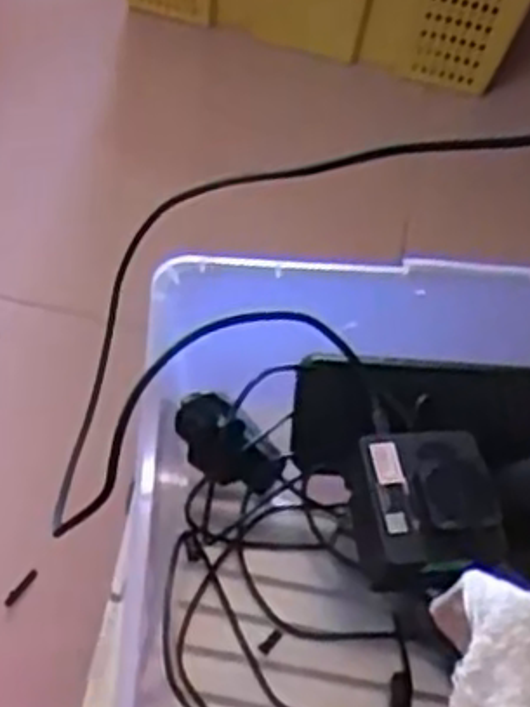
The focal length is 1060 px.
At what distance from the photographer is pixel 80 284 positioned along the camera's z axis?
1.561m

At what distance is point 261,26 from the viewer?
1241 mm

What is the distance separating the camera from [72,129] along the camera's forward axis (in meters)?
1.402

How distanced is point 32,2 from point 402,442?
34.83 inches

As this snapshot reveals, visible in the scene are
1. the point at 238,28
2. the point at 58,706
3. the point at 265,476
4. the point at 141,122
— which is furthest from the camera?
the point at 141,122

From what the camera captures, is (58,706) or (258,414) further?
(58,706)

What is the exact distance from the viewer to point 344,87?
1.242 m

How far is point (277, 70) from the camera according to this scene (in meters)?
1.255

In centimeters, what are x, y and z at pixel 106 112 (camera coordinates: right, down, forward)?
(-20.9, -31.9, 138.2)

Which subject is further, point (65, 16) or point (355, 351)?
point (65, 16)

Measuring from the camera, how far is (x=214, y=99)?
4.326 feet

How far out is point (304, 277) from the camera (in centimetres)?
63.7

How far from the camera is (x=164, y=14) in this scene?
48.25 inches

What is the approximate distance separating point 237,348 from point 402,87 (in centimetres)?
65.7

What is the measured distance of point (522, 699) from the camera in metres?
0.375

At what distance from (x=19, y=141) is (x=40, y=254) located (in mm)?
181

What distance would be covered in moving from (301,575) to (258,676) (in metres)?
0.066

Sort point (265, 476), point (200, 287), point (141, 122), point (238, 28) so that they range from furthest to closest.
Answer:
point (141, 122), point (238, 28), point (265, 476), point (200, 287)

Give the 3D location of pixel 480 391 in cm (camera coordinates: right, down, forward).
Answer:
(13.8, 2.4, 69.3)

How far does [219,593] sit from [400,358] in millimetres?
186

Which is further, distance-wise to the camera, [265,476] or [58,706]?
[58,706]

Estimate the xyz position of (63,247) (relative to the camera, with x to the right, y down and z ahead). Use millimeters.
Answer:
(-290, -152, 1518)

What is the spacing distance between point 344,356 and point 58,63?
80.2 centimetres
